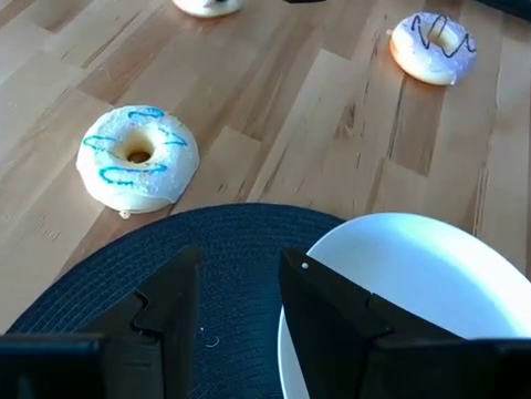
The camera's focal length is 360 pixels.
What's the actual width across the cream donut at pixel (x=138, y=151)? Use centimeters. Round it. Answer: Approximately 8 cm.
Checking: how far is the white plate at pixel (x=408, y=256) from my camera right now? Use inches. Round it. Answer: I'd estimate 11 in.
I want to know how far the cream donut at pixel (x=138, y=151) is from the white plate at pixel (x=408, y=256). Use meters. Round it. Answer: Around 0.22 m, point to point.
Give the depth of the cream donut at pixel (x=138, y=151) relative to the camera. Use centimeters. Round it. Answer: That's 26 cm.
